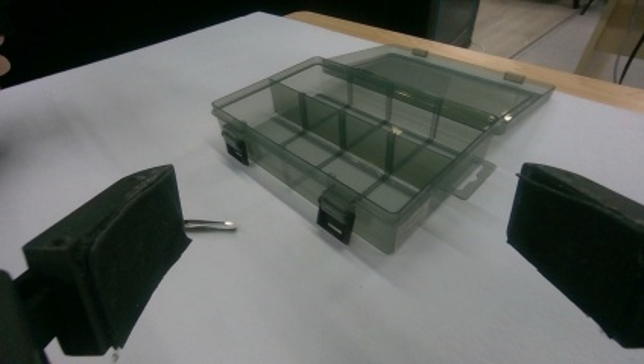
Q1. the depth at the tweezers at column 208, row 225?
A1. 233 mm

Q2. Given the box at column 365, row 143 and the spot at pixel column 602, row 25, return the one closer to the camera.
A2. the box at column 365, row 143

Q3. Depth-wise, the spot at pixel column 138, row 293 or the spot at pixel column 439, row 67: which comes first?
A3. the spot at pixel column 138, row 293

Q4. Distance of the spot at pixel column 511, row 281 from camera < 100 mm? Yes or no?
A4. no

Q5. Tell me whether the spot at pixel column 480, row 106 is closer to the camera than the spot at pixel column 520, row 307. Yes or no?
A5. no

